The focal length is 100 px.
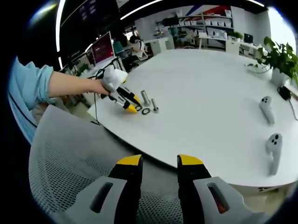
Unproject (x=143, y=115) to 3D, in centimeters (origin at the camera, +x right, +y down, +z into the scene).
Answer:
(-4.8, 1.1, 38.0)

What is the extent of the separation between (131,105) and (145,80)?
276mm

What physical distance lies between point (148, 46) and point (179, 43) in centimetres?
157.1

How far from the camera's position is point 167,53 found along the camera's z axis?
0.984m

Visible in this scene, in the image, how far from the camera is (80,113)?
7.542ft

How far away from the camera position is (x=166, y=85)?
0.487 meters

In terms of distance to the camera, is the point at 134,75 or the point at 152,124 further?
the point at 134,75

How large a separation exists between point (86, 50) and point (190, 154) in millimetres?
6306

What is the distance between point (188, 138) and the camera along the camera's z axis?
26.4 centimetres

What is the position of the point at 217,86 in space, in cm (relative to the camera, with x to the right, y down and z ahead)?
(28.6, -11.6, 37.9)

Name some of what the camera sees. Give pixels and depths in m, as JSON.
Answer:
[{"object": "bolts", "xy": [146, 99], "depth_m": 0.393}]

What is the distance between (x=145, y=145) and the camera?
28.5 centimetres

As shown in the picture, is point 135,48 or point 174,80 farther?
point 135,48

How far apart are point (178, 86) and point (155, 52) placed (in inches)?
145.53

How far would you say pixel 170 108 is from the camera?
36.2cm

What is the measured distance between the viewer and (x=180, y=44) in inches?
145.55

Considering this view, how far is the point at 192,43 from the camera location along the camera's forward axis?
3.583 m

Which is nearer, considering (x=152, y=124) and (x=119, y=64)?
(x=152, y=124)
